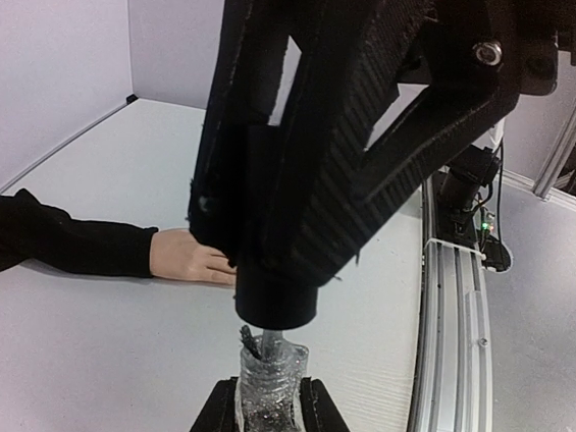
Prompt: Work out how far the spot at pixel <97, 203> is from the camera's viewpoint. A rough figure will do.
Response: 49cm

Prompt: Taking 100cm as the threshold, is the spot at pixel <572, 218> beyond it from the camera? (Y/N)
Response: N

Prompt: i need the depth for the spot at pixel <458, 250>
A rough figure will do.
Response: 49cm

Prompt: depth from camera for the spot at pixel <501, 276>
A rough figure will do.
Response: 46cm

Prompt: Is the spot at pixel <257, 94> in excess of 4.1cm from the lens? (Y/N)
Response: Y

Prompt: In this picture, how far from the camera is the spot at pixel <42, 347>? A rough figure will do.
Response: 30cm

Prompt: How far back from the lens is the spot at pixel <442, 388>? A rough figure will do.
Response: 32cm

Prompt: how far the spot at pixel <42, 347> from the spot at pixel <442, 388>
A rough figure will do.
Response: 44cm

